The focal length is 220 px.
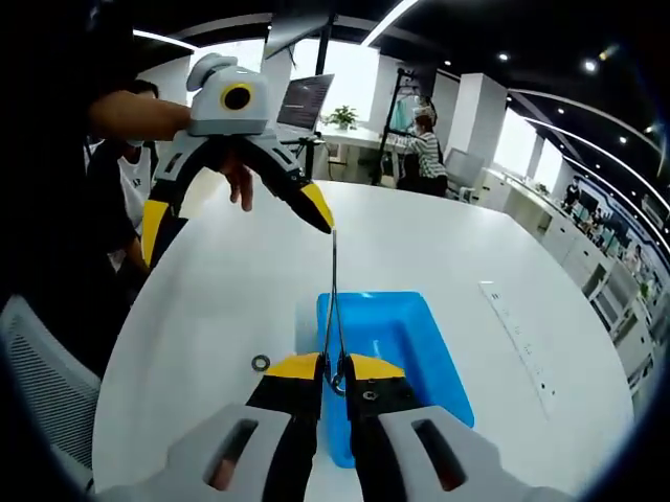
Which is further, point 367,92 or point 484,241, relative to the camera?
point 367,92

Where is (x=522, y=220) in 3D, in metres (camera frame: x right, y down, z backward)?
(2.596, -0.498, -2.230)

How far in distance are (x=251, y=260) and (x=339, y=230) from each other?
7.27 inches

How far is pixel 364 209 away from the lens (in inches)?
20.98

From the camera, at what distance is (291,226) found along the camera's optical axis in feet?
1.38

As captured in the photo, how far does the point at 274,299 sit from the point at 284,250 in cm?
10.6

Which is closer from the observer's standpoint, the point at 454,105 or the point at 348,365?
the point at 348,365

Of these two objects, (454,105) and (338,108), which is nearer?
(338,108)

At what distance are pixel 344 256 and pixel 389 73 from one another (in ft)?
14.19

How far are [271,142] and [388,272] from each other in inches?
10.18

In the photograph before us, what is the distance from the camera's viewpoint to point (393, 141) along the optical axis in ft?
6.08

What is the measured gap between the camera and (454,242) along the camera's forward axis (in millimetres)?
476

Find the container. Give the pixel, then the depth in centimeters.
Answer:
[403, 339], 24.5 centimeters

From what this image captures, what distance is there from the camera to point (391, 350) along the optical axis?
0.23 metres

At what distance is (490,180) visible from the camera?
2.54m

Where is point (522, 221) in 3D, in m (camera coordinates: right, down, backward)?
(2.604, -0.485, -2.239)

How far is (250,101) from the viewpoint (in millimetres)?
148

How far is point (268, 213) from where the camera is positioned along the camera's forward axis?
449 mm
